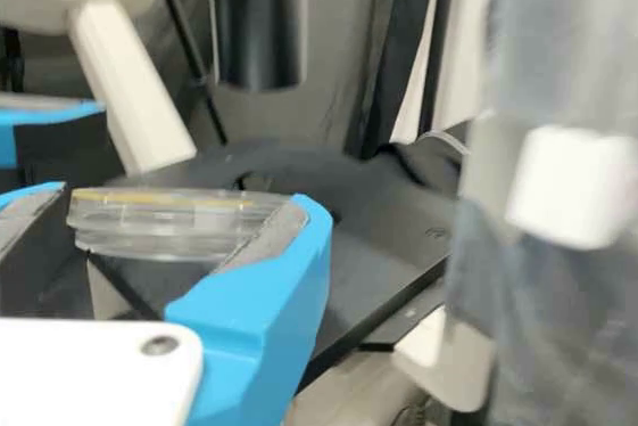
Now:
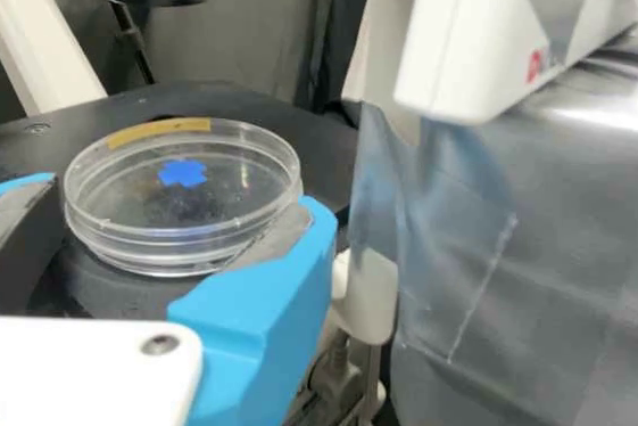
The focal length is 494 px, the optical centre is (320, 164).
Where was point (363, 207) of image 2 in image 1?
[457, 286]
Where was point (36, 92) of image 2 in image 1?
[138, 154]
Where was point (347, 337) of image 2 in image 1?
[428, 398]
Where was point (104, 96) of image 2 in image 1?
[195, 154]
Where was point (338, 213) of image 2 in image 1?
[421, 280]
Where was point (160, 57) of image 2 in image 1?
[222, 100]
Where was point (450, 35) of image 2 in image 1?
[567, 175]
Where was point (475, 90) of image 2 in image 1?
[591, 222]
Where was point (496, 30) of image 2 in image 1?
[609, 174]
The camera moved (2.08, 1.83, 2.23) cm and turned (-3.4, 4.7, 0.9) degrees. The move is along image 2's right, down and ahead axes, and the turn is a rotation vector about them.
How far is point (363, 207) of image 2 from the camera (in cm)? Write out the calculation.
In image 1: (457, 286)
Lens distortion: small
Without the rotation = (457, 286) rotated by (3.4, -4.7, -0.9) degrees = (414, 252)
Parallax in x = 414 - 363 = 51 px
Pixels from centre = 414 - 320 = 94 px
Depth = (focal length * move right - pixels from centre * move ahead) / parallax = (494 * 2.08 - 94 * 2.23) / 51 = (1027.52 - 209.62) / 51 = 817.9 / 51 = 16.0 cm
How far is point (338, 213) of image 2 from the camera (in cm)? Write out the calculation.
In image 1: (421, 280)
Lens distortion: small
Without the rotation = (421, 280) rotated by (3.4, -4.7, -0.9) degrees = (380, 247)
Parallax in x = 380 - 338 = 42 px
Pixels from centre = 380 - 320 = 60 px
Depth = (focal length * move right - pixels from centre * move ahead) / parallax = (494 * 2.08 - 60 * 2.23) / 42 = (1027.52 - 133.8) / 42 = 893.72 / 42 = 21.3 cm
